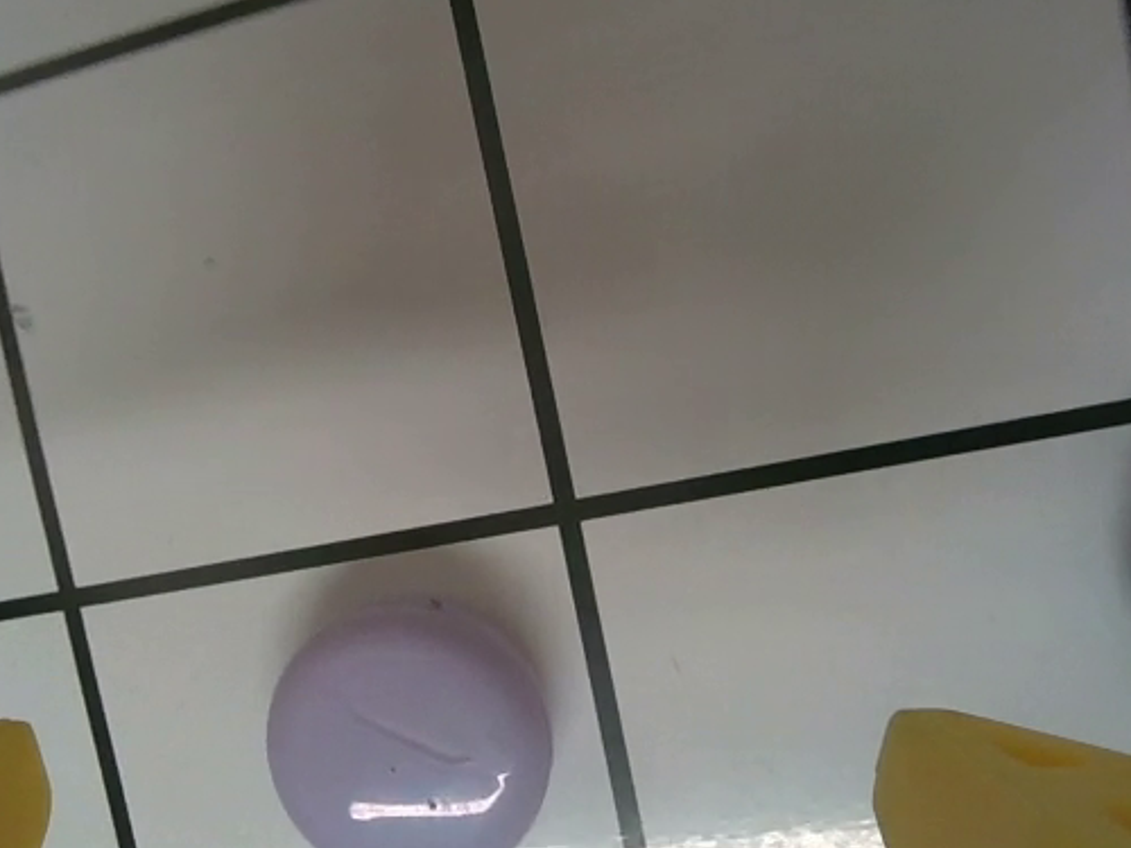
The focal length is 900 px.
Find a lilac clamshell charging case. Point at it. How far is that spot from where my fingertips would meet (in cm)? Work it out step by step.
Where the fingertips would meet: pixel (458, 761), depth ≈ 9.3 cm
Lilac clamshell charging case: pixel (410, 749), depth ≈ 15.3 cm
Forward = object depth − fingertip depth = 15.3 − 9.3 = 6.0 cm
Right of the fingertips ≈ -0.7 cm
Down from the fingertips ≈ 2.0 cm
Straight-line distance = √(forward² + right² + down²) = √(6.0² + (-0.7)² + 2.0²) = 6.4 cm
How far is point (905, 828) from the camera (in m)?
0.088
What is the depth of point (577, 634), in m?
0.158
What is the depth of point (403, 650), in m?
0.150
